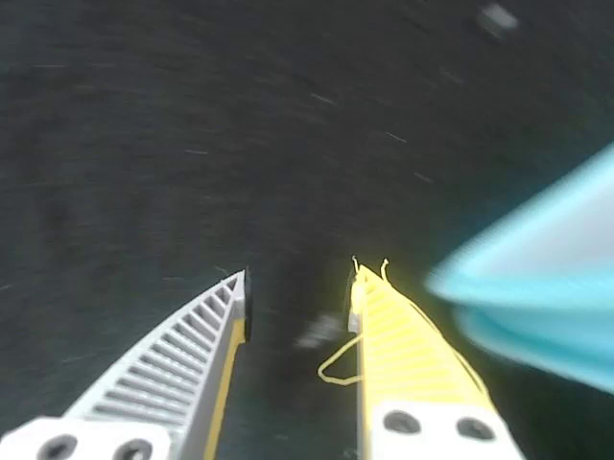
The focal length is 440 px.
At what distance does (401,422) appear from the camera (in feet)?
0.266

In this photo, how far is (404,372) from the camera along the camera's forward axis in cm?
9.5

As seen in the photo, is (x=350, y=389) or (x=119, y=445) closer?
(x=119, y=445)

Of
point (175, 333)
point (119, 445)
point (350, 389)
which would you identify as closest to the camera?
point (119, 445)

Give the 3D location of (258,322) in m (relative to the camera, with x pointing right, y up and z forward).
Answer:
(-0.014, -0.036, 0.158)

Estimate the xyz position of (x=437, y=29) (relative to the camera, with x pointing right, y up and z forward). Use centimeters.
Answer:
(6.0, 8.3, 18.6)

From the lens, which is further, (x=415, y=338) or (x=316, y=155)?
(x=316, y=155)

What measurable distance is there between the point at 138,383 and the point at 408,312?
0.067m

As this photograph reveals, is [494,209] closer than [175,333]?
No

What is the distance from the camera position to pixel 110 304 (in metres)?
0.158

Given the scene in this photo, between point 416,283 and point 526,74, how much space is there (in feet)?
0.332

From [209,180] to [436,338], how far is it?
0.103m

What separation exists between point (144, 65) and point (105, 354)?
11.2 centimetres

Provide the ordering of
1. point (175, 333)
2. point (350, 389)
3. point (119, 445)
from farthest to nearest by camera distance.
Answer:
point (350, 389), point (175, 333), point (119, 445)

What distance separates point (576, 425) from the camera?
0.511 ft

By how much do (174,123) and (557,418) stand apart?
18.0 cm

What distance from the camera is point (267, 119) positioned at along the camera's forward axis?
174mm

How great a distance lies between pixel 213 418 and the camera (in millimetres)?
92

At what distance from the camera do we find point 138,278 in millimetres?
160

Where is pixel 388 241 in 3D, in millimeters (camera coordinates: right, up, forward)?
(35, -6, 167)

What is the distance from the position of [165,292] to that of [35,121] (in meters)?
0.085

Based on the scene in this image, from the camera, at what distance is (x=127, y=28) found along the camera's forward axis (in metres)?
0.179

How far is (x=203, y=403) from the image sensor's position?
0.086 metres
